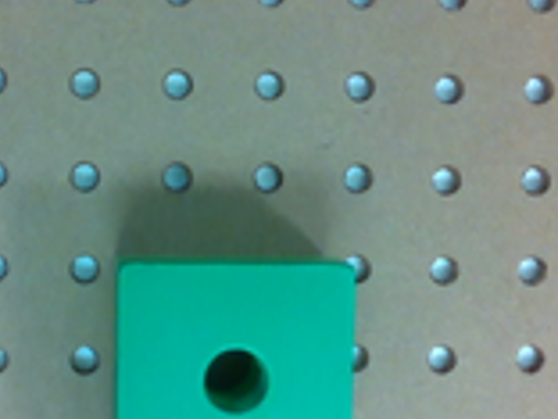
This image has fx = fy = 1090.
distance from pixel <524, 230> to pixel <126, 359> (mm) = 122
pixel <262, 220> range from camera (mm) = 305
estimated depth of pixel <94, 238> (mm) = 297
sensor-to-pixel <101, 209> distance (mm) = 297
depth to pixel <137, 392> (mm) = 270
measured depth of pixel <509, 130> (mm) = 318
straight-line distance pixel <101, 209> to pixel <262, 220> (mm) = 45
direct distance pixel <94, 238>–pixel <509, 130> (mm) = 120
